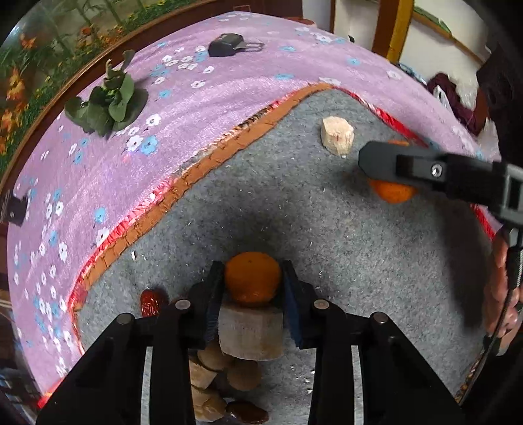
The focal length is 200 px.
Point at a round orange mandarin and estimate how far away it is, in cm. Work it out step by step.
Location: (251, 280)
Edges: (253, 251), (253, 306)
Span in pixels = 306 - 251 = 55 px
Physical span: about 3.0 cm
Distance = focal length * physical span / span in pixels = 200 * 3.0 / 55 = 10.9 cm
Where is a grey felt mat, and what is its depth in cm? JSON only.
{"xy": [294, 209], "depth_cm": 14.1}
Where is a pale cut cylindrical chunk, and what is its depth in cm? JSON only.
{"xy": [250, 333], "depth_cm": 9.0}
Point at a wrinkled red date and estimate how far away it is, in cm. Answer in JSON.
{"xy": [151, 302], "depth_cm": 11.6}
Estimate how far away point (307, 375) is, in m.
0.099
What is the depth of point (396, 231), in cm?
12.4
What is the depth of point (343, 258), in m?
0.125
